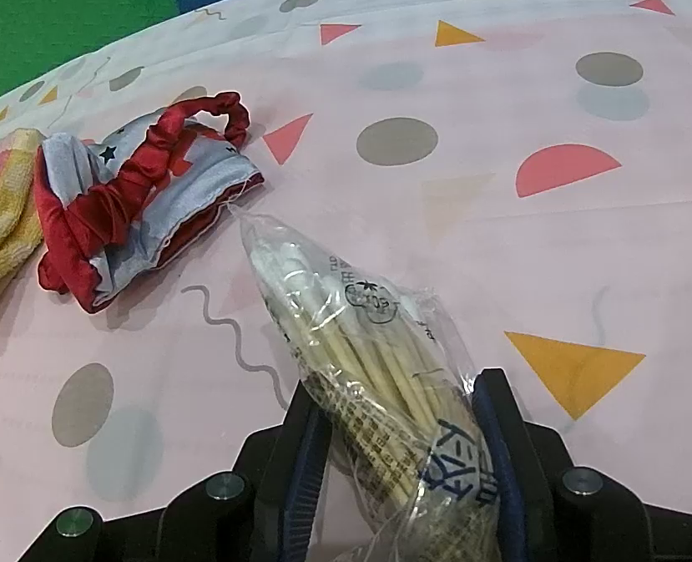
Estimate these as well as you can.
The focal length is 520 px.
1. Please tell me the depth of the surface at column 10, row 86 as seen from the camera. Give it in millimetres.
462mm
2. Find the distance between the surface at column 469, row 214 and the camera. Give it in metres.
0.165m
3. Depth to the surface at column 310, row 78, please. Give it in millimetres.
252mm
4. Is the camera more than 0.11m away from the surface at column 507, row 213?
yes
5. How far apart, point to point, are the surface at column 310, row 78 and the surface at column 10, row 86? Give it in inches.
17.2in
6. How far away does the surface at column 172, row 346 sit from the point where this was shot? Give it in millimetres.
166mm
